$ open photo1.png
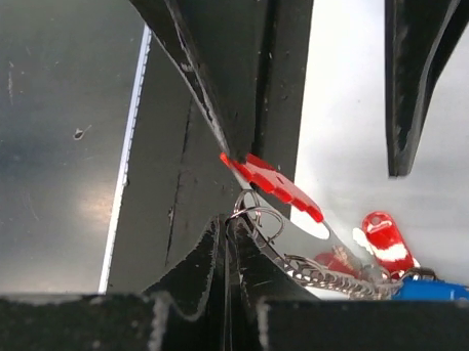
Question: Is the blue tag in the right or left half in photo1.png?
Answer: Right

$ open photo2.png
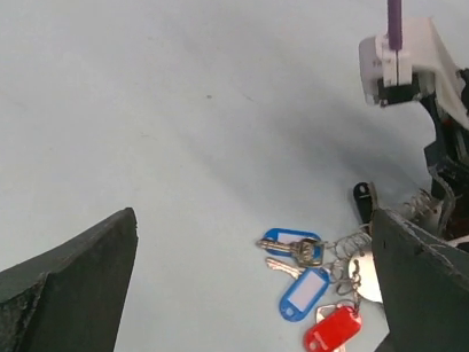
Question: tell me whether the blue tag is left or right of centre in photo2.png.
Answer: Right

